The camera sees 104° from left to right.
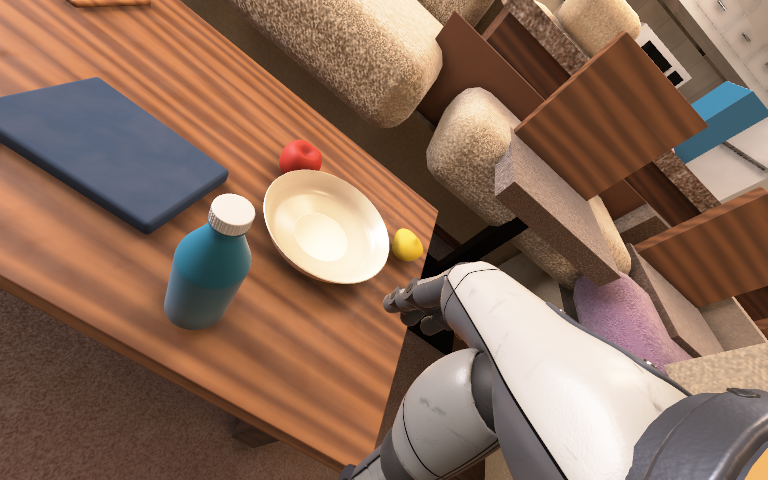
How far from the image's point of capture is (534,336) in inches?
3.21

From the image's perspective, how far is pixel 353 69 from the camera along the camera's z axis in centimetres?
80.9

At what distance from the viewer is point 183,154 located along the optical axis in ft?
1.521

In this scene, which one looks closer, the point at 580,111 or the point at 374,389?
the point at 374,389

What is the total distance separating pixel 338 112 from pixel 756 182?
353.9cm

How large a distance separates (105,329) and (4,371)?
0.479m

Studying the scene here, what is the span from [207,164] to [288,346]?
31.4cm

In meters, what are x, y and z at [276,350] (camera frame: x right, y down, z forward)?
(-0.149, 0.153, 0.414)

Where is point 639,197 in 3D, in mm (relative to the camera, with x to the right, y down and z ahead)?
(1024, -170, 1199)

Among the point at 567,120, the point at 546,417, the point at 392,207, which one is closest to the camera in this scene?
the point at 546,417

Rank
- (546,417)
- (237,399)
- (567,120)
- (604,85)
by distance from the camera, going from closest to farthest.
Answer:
(546,417)
(237,399)
(604,85)
(567,120)

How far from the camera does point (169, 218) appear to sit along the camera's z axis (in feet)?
1.369

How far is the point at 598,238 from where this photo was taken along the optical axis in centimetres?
85.9

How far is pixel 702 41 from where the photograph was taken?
9.006 feet

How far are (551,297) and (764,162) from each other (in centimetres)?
313.6

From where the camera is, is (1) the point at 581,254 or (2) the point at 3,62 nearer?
(2) the point at 3,62

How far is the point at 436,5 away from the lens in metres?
1.416

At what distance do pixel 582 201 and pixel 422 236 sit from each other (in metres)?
0.632

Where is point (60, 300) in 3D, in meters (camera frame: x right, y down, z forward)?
(-0.344, 0.064, 0.318)

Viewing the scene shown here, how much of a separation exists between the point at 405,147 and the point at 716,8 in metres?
3.272

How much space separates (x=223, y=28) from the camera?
119.2cm

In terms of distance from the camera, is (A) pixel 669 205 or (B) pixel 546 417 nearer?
(B) pixel 546 417

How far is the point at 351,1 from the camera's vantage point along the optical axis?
2.508 feet
